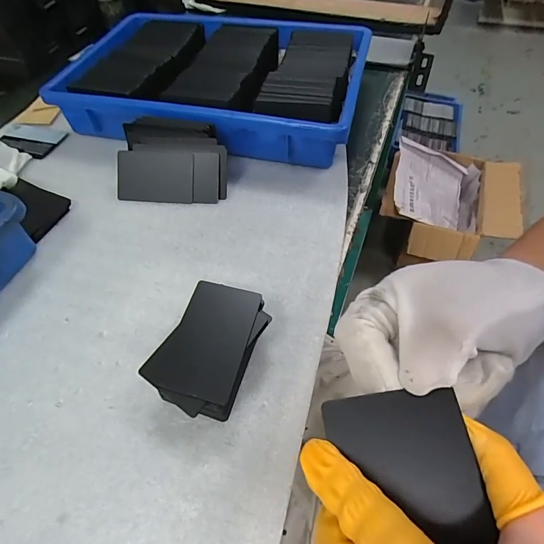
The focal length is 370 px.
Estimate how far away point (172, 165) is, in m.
0.396
